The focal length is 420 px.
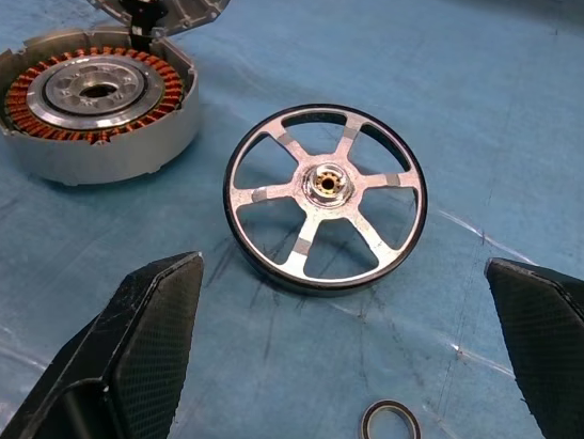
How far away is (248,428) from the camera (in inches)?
5.50

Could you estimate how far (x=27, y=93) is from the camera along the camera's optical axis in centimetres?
19.1

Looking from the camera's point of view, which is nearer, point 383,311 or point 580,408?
point 580,408

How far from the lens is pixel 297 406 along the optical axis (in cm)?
14.5

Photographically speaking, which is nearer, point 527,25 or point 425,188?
point 425,188

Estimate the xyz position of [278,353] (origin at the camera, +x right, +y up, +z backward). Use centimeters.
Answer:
(-0.5, -5.0, -15.7)

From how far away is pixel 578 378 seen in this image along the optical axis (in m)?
0.07

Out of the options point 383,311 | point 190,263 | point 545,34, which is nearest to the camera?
point 190,263

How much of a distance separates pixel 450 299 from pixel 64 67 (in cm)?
20.9

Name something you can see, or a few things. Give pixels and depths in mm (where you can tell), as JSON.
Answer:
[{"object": "small dark ring", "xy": [390, 434]}, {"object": "spoked rotor", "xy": [326, 196], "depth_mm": 168}, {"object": "motor housing", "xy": [88, 99], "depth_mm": 192}]

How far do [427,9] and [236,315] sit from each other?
1.033 feet

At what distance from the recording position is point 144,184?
20.3cm

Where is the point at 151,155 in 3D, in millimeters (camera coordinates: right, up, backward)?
(-63, 29, -191)

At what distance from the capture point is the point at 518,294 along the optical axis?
3.55 inches

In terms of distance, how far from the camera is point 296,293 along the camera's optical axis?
0.17 m

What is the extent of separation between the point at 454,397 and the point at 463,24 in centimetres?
30.5

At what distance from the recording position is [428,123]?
0.25 metres

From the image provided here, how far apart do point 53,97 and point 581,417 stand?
0.710ft
